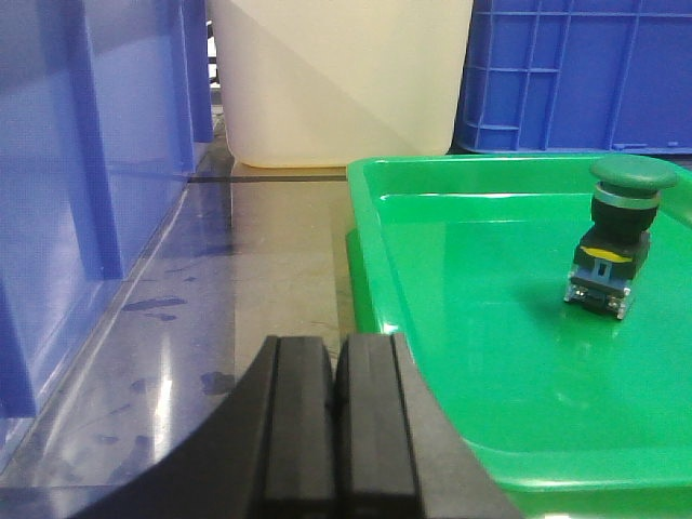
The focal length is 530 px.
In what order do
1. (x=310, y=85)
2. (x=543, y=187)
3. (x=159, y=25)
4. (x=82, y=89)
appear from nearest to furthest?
(x=82, y=89) < (x=159, y=25) < (x=543, y=187) < (x=310, y=85)

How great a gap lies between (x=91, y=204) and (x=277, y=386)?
0.197 metres

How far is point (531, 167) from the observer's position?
433 millimetres

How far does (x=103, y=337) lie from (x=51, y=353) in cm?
3.9

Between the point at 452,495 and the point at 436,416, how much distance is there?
1.7cm

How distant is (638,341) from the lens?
0.838 feet

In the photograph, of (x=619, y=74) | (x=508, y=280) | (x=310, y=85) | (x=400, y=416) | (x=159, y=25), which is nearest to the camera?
(x=400, y=416)

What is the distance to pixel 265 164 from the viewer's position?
1.631 feet

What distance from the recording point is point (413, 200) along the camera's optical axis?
1.388 feet

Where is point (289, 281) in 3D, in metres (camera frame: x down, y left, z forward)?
(0.026, 0.027, 0.311)

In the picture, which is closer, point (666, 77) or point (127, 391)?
point (127, 391)

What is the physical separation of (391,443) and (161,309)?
228 mm

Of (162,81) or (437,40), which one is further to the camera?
(437,40)

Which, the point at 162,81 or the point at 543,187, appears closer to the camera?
the point at 162,81

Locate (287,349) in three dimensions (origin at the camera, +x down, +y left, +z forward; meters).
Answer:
(0.022, 0.009, 0.102)

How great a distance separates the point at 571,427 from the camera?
0.675 ft

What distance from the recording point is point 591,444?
198 millimetres

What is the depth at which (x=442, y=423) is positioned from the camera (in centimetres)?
8.1

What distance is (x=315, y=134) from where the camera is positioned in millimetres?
485

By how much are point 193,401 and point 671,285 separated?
0.871 ft

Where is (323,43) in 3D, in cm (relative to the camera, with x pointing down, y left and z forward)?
(-16.2, 0.9, 45.0)

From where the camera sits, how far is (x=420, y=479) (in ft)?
0.226

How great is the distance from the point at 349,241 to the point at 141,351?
6.31 inches
